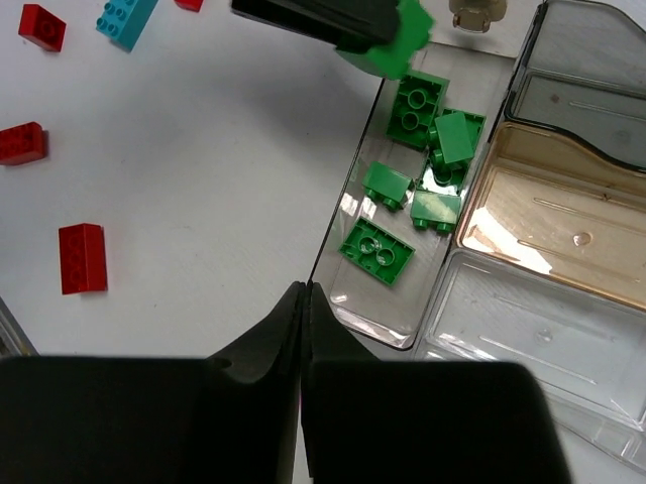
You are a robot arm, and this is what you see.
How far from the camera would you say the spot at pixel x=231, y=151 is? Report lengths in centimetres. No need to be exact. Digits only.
35
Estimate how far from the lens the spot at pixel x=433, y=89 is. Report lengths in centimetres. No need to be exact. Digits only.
28
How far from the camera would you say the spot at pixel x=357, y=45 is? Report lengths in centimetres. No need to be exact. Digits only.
20
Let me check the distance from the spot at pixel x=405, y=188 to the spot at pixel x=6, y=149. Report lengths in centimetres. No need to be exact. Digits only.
41
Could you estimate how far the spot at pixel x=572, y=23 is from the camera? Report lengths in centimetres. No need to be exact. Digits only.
24
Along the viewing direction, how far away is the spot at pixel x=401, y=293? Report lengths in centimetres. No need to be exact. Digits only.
30
